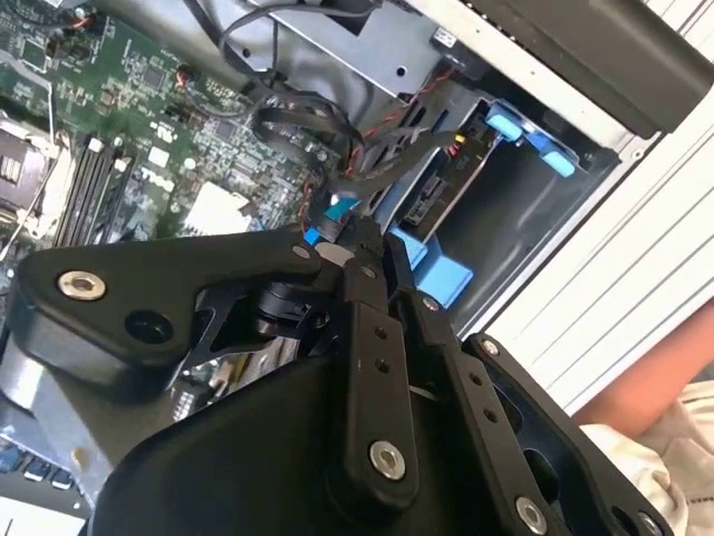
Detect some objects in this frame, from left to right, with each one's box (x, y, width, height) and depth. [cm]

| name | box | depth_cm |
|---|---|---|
| green circuit board | [0, 0, 308, 238] | 31.1 |
| black cable bundle | [183, 0, 199, 172] | 31.9 |

